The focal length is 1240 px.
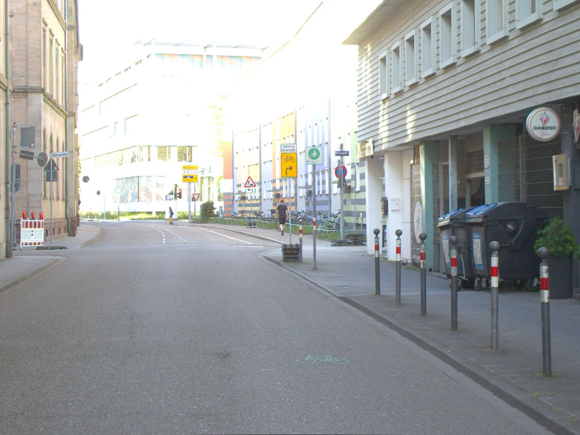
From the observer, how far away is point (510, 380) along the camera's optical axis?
10823mm

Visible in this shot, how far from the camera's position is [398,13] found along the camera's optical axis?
3085 centimetres

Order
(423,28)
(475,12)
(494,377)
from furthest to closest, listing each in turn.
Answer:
(423,28), (475,12), (494,377)

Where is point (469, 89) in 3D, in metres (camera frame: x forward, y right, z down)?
(24.23, 3.49, -2.48)

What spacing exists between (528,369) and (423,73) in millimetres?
18351

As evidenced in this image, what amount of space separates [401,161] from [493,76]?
438 inches

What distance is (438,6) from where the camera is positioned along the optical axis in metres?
27.1

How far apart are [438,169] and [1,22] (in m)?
11.6

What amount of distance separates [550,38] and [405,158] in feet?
47.8

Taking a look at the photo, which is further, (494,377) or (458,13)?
(458,13)

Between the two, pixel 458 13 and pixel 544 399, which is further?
pixel 458 13

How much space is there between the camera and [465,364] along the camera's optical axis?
1180 cm

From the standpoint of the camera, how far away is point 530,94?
65.5 feet

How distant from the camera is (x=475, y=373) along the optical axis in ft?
37.2

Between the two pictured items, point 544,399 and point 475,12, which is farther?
point 475,12

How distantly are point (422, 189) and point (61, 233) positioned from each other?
23.5 meters

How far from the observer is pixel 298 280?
26.0 m

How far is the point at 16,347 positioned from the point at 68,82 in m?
42.6

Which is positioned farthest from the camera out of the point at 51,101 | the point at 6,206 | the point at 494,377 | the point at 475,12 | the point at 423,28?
the point at 51,101

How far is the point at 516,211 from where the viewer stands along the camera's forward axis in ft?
64.5

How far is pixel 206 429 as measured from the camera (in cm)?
864

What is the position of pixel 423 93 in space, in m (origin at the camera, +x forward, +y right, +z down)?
(28.96, 3.12, -2.88)

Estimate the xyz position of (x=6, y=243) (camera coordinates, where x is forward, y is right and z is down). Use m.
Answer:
(32.33, -7.38, 0.68)
